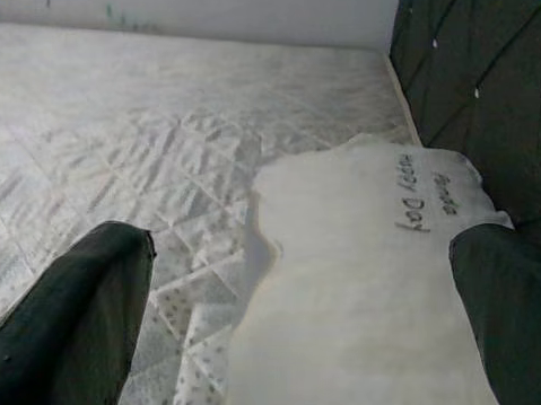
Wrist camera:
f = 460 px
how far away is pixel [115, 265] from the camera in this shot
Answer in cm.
about 8.0 cm
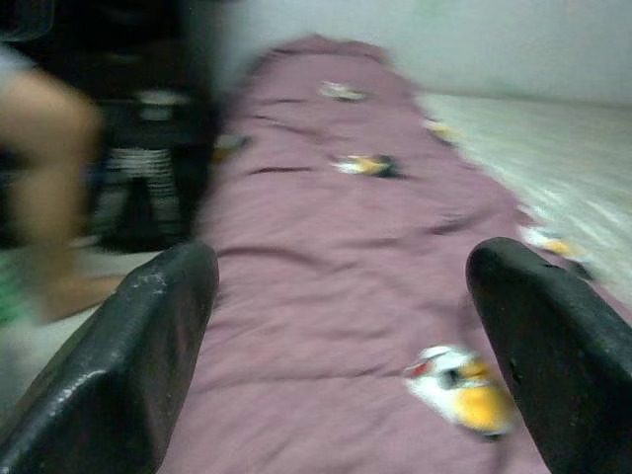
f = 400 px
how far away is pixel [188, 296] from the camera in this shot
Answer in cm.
about 8.0 cm
